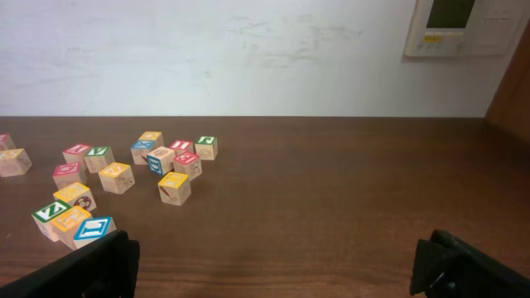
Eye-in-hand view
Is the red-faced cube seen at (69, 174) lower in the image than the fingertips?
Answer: no
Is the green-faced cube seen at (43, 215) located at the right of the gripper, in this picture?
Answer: no
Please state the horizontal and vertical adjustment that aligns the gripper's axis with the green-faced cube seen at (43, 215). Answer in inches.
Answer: left by 9.7 in, down by 4.8 in
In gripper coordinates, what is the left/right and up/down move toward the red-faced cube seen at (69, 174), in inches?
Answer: left by 10.6 in, down by 4.5 in
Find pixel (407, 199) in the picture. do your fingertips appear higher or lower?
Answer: lower
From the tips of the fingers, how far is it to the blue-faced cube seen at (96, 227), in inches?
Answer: about 10.4 in
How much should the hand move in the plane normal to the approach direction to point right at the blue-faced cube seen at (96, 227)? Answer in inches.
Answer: left by 7.0 in, down by 4.8 in
